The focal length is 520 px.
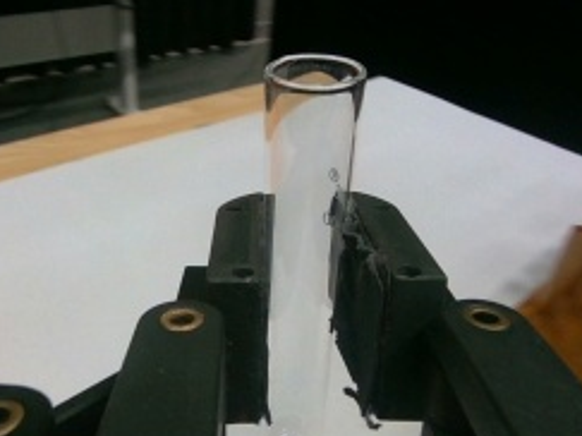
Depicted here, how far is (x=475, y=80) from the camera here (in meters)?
1.109

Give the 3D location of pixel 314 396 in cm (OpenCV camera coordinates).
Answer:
(0.4, 3.4, 10.0)

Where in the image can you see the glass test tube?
(310, 245)

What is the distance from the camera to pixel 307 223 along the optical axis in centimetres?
7.6

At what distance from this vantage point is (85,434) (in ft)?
0.206

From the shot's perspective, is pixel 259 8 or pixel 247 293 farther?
pixel 259 8

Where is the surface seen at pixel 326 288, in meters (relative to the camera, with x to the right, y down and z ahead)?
(0.006, 0.012, 0.085)

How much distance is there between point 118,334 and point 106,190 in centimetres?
14.6

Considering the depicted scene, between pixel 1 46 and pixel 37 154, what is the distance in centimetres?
135.3

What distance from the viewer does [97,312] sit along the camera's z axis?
281 mm

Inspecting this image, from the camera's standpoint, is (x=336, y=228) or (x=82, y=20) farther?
(x=82, y=20)

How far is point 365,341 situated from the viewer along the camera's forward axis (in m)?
0.081

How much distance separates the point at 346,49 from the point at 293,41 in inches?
8.42

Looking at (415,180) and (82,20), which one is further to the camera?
(82,20)

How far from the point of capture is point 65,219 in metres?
0.347

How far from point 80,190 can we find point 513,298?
1.011 ft

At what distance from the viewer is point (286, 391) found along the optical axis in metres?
0.097

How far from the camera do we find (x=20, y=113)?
1.793 metres
